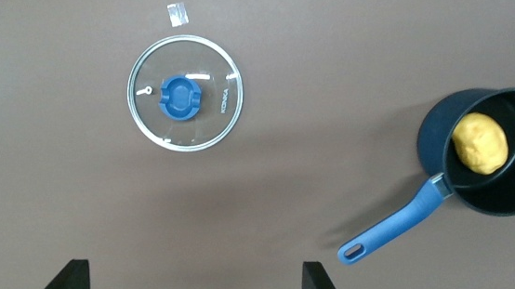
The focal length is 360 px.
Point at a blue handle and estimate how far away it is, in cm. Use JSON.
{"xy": [435, 190], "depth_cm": 47.2}
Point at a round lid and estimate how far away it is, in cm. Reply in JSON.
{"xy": [185, 82], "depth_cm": 48.5}
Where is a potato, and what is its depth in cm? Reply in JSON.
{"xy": [479, 137], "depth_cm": 49.4}
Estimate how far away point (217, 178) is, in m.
0.561
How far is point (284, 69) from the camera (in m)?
0.528
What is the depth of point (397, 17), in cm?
50.9
